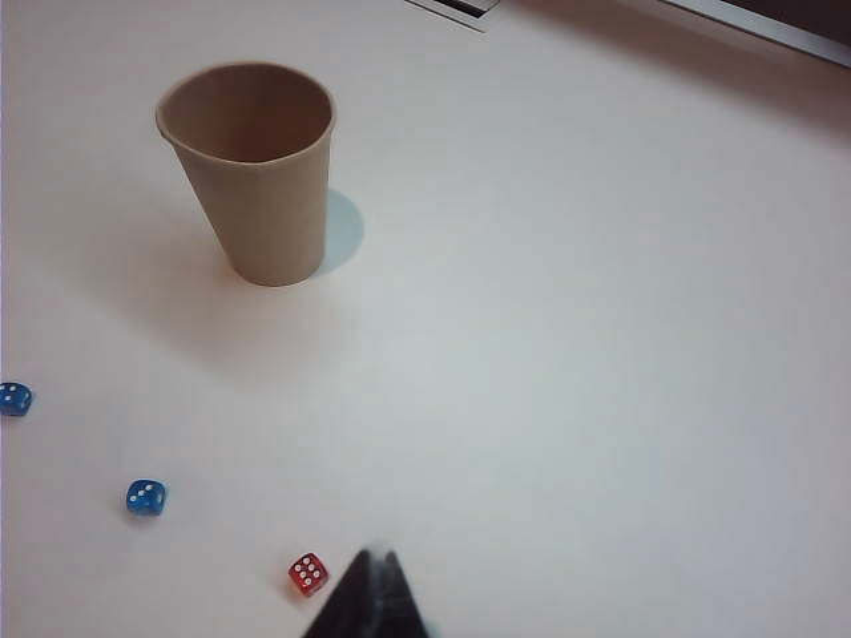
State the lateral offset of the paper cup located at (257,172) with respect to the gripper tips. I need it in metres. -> left: 0.069m
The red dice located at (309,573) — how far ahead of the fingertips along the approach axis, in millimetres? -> approximately 86mm
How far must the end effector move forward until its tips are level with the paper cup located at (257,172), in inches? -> approximately 7.3in
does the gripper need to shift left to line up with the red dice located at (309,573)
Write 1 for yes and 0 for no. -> 1
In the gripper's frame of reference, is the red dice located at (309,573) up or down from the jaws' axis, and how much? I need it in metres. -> down: 0.127m
